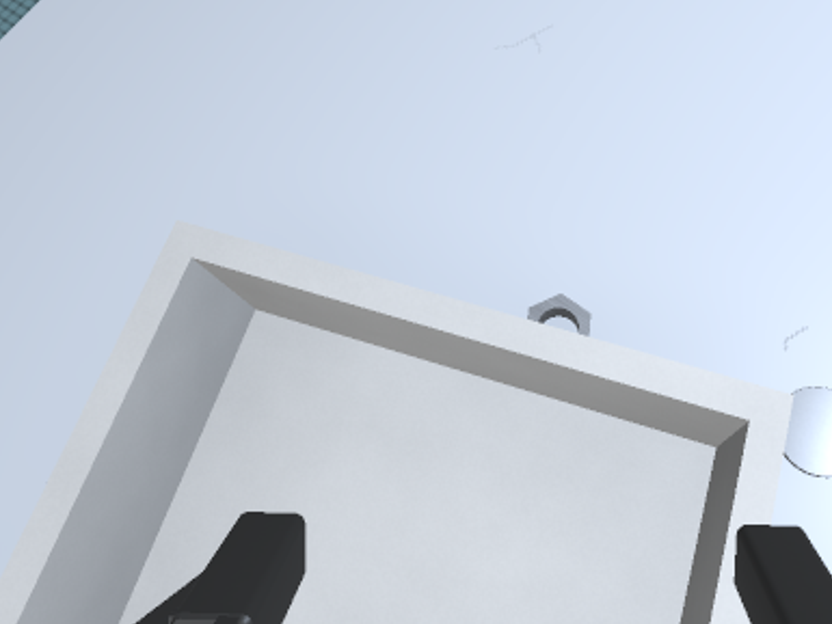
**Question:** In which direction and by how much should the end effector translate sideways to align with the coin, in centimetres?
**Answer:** It comes to 7.4 centimeters to the right.

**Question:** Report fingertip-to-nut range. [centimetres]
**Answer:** Around 10.0 centimeters, I'd say.

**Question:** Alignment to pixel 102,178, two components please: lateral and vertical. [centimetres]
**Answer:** That's 12.6 centimeters to the left and 3.9 centimeters up.

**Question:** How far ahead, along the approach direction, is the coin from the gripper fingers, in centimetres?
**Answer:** Estimated 8.5 centimeters.

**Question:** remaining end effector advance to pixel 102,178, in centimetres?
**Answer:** 13.3 centimeters.

